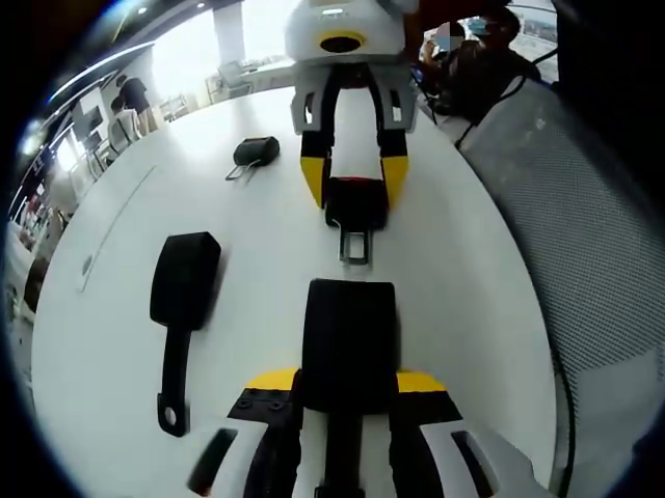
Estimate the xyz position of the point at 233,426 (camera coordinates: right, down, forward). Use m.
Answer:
(-0.036, 0.052, 0.050)

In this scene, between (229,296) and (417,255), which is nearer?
(229,296)

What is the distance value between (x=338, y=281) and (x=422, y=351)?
7.1 centimetres

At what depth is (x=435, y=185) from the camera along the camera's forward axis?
21.7 cm

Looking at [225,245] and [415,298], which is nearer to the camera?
[415,298]

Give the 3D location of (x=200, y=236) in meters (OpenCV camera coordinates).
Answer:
(-0.109, -0.023, 0.141)

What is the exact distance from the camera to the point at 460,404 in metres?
0.107

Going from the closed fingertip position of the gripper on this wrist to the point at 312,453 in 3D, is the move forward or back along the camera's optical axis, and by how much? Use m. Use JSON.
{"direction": "back", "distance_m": 0.023}

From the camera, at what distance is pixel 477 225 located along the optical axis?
0.612ft

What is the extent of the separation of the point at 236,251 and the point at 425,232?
6.35 inches

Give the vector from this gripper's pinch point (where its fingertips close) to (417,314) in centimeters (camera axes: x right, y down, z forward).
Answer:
(4.6, -2.5, 2.6)

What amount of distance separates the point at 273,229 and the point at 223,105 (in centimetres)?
63.5

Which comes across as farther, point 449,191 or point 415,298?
point 449,191

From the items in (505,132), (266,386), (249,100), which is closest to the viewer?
(266,386)

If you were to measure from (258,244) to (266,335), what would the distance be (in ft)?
0.254

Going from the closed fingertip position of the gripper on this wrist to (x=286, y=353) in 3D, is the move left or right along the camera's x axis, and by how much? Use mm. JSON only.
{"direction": "left", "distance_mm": 40}

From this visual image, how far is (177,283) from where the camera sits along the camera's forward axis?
12.3 centimetres

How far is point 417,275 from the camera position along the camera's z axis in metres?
0.158

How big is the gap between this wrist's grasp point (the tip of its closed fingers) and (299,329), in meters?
0.042

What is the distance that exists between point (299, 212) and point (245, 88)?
2.310 metres

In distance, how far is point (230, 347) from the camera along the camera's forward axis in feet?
0.417

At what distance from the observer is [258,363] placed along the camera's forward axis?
12.2 centimetres

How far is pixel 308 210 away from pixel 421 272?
4.38 inches

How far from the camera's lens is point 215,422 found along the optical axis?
49 mm

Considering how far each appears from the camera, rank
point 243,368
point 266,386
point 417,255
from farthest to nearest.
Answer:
point 417,255 → point 243,368 → point 266,386

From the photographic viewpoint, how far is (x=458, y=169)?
0.241 meters

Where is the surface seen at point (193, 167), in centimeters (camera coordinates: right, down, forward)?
(-22.9, -15.0, 25.4)
